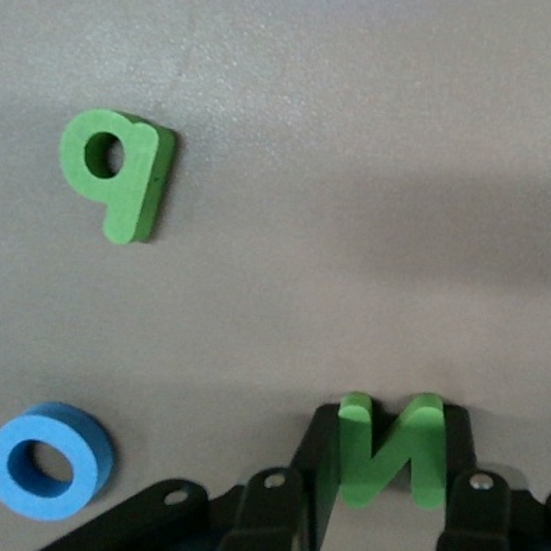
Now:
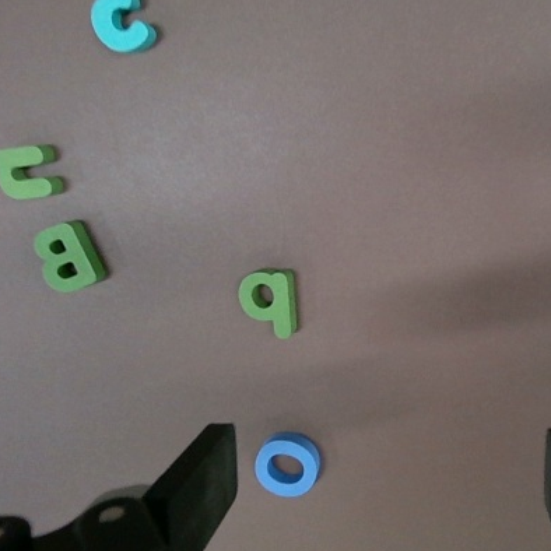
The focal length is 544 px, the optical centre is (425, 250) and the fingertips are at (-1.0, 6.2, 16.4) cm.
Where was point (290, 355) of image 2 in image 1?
[119, 278]
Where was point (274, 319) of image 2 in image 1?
[112, 204]
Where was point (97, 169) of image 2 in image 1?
out of view
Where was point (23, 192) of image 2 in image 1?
out of view
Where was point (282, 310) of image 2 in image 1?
[130, 193]
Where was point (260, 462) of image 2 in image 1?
out of view
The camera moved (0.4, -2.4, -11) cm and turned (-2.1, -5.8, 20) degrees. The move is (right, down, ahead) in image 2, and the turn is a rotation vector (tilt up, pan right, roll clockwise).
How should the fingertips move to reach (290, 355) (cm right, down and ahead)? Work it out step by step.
In image 1: (119, 278)
Lens distortion: small
Corrected for the turn = (119, 278) rotated by (2.1, 5.8, -20) degrees = (211, 346)
Shift in x = 211 − 290 = -79 px
Pixels from centre = 211 − 425 = -214 px
Depth = (focal length × move right − pixels from centre × move ahead) ÷ shift = (544 × 0.4 − (-214) × (-11)) ÷ (-79) = (217.6 − 2354) ÷ (-79) = -2136.4 ÷ (-79) = 27.0 cm
Right of the camera = (x − centre x) × depth ÷ focal length = (290 − 425) × 27.0 ÷ 544 = -6.7 cm
Down from the camera = (y − centre y) × depth ÷ focal length = (355 − 250) × 27.0 ÷ 544 = 5.2 cm
Offset = (right, down, depth) − fingertips = (-6.7, 5.2, 27.0) − (-1.0, 6.2, 16.4) = (-5.7, -1.0, 10.6) cm
Between the fingers? no
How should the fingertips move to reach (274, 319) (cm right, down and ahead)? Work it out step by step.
In image 1: (112, 204)
Lens distortion: small
Corrected for the turn = (112, 204) rotated by (2.1, 5.8, -20) degrees = (180, 282)
Shift in x = 180 − 274 = -94 px
Pixels from centre = 180 − 425 = -245 px
Depth = (focal length × move right − pixels from centre × move ahead) ÷ shift = (544 × 0.4 − (-245) × (-11)) ÷ (-94) = (217.6 − 2695) ÷ (-94) = -2477.4 ÷ (-94) = 26.4 cm
Right of the camera = (x − centre x) × depth ÷ focal length = (274 − 425) × 26.4 ÷ 544 = -7.3 cm
Down from the camera = (y − centre y) × depth ÷ focal length = (319 − 250) × 26.4 ÷ 544 = 3.3 cm
Offset = (right, down, depth) − fingertips = (-7.3, 3.3, 26.4) − (-1.0, 6.2, 16.4) = (-6.3, -2.9, 10.0) cm
Between the fingers? no
